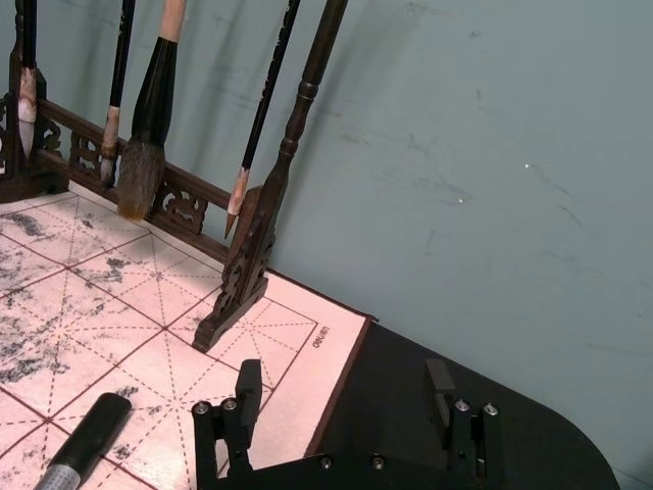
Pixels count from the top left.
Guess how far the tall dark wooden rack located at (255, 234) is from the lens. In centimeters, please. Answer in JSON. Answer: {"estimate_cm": 30.5}
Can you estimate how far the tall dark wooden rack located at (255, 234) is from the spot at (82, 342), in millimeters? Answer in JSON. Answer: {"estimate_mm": 143}
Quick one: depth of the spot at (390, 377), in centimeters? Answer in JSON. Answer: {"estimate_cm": 35.5}
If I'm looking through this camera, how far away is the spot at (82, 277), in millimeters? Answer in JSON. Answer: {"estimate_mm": 333}
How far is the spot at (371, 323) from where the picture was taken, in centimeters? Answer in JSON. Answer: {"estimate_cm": 41.8}
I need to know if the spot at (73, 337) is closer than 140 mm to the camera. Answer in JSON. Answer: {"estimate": false}
